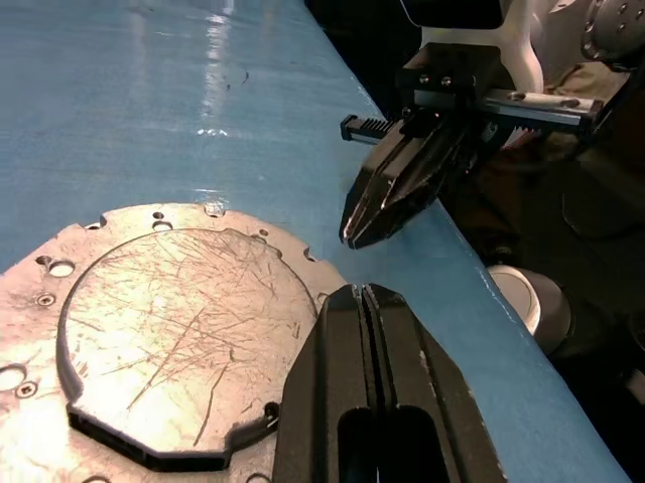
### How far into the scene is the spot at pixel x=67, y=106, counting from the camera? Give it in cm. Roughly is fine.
27 cm

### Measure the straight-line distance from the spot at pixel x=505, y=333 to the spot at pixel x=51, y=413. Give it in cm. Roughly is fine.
21 cm

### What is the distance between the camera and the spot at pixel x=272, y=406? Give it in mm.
85 mm

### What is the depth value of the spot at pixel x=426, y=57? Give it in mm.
181 mm

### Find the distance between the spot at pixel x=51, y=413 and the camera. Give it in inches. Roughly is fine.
3 in

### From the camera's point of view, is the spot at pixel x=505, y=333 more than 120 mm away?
Yes

